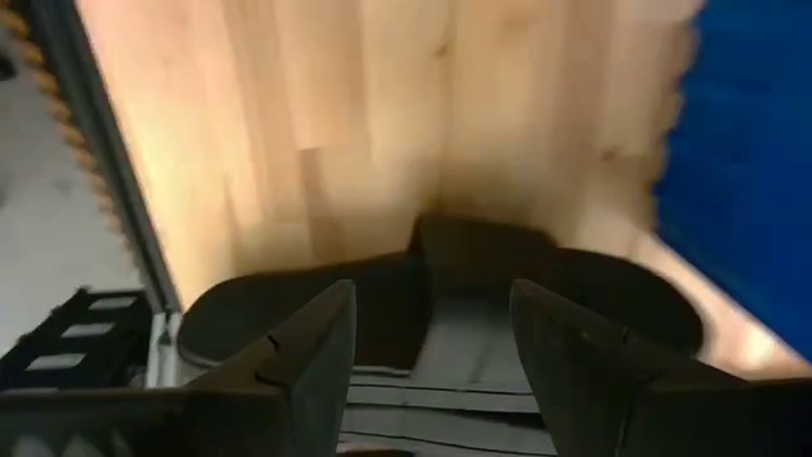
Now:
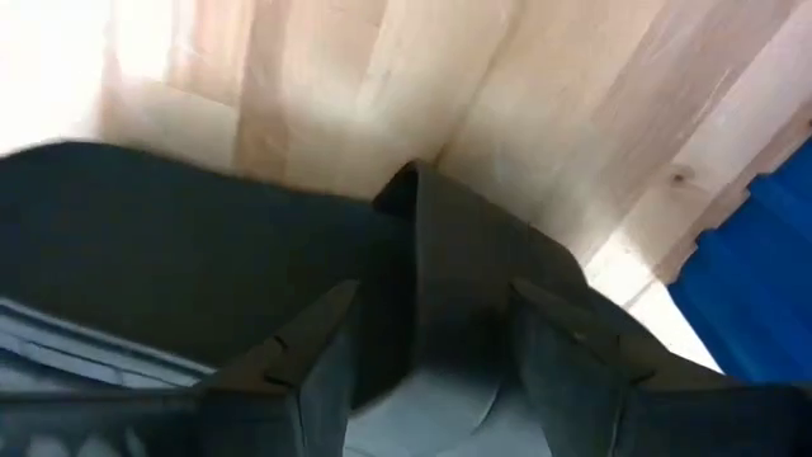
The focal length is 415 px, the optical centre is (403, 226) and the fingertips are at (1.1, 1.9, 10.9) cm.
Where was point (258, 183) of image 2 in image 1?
[330, 267]
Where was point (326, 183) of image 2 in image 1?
[374, 250]
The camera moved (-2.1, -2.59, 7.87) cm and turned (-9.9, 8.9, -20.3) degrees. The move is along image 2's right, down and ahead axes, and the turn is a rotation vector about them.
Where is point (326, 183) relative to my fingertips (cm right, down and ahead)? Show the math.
Same point in image 1: (374, 250)
Lens distortion: small
With the camera's turn undone = (374, 250) rotated by (9.9, -8.9, 20.3) degrees = (315, 156)
Shift in y = 156 - 183 = -27 px
Pixels from centre = 156 - 226 = -70 px
Depth = (focal length * move down - pixels from centre * move ahead) / shift = (415 * (-2.59) - (-70) * 7.87) / (-27) = (-1074.85 - (-550.9)) / (-27) = -523.95 / (-27) = 19.4 cm
Right of the camera = (x - centre x) * depth / focal length = (326 - 403) * 19.4 / 415 = -3.6 cm
Down from the camera = (y - centre y) * depth / focal length = (183 - 226) * 19.4 / 415 = -2.0 cm
From the fingertips = (right, down, depth) - fingertips = (-3.6, -2.0, 19.4) - (1.1, 1.9, 10.9) = (-4.7, -3.9, 8.5) cm
Between the fingers? no
